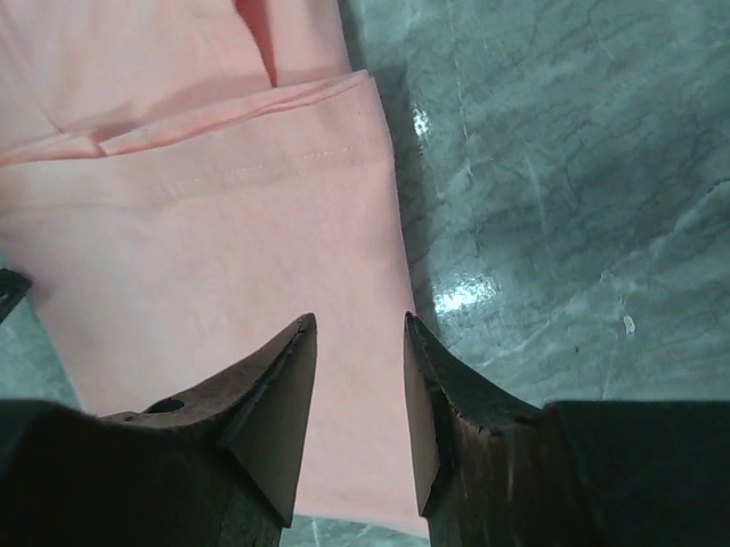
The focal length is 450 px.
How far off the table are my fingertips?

~5 cm

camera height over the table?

~17 cm

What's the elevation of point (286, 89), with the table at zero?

~2 cm

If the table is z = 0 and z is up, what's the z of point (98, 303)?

~2 cm

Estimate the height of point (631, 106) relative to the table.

~0 cm

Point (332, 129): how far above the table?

~2 cm

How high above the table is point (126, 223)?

~2 cm

